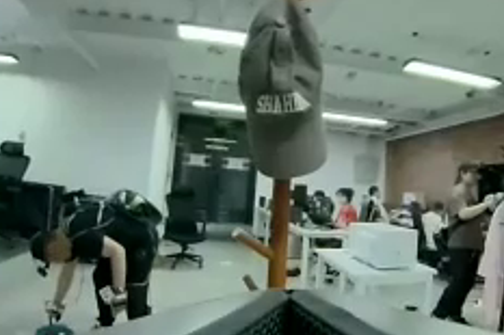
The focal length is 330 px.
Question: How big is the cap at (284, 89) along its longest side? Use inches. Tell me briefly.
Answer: The physical length of the cap at (284, 89) comes to roughly 10.3 in.

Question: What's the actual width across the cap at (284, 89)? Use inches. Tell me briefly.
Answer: For the cap at (284, 89), the width is 4.4 in.

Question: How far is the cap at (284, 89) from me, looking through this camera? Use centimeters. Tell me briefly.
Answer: The z-distance from the camera to the cap at (284, 89) is 44.2 cm.

